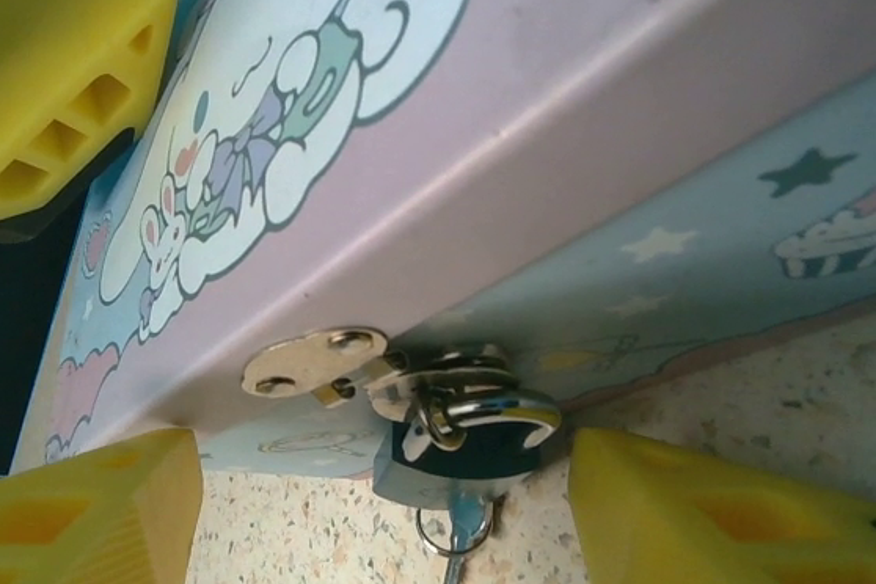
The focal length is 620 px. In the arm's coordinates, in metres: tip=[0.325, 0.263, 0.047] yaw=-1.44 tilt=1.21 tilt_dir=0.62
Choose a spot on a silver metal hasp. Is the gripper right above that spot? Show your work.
Silver metal hasp: at (319, 365)
Going straight down, the gripper lands at: (413, 464)
Offset right in the image ≈ 0.015 m (as if seen from straight overhead; perspective puts the point's pixel left of the landing spot)
Offset up in the image ≈ 0.007 m
Image right, in the arm's axes = (cos(yaw), sin(yaw)) = (cos(-1.44), sin(-1.44)) = (0.130, -0.991)
Image up, in the arm's axes = (-sin(yaw), cos(yaw)) = (0.991, 0.130)
Move = offset right × image right + offset up × image up = 0.015 × (0.130, -0.991) + 0.007 × (0.991, 0.130) = (0.009, -0.014) m
Target = tip + move = (0.325, 0.263) + (0.009, -0.014) = (0.334, 0.249) m
Length of the move = √(0.009² + (-0.014)²) = 0.017 m
Lined up (within 0.02 m)? 0.017 < 0.02, so yes
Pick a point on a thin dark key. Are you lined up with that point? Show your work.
Thin dark key: at (456, 548)
Going straight down, the gripper lands at: (413, 464)
Offset right in the image ≈ -0.025 m (as if seen from straight overhead; perspective puts the point's pixel right of the landing spot)
Offset up in the image ≈ -0.011 m
Image right, in the arm's axes = (cos(yaw), sin(yaw)) = (cos(-1.44), sin(-1.44)) = (0.130, -0.991)
Image up, in the arm's axes = (-sin(yaw), cos(yaw)) = (0.991, 0.130)
Move = offset right × image right + offset up × image up = -0.025 × (0.130, -0.991) + (-0.011) × (0.991, 0.130) = (-0.014, 0.023) m
Target = tip + move = (0.325, 0.263) + (-0.014, 0.023) = (0.311, 0.286) m
Length of the move = √((-0.014)² + 0.023²) = 0.027 m
Lined up (within 0.02 m)? 0.027 ≥ 0.02, so no
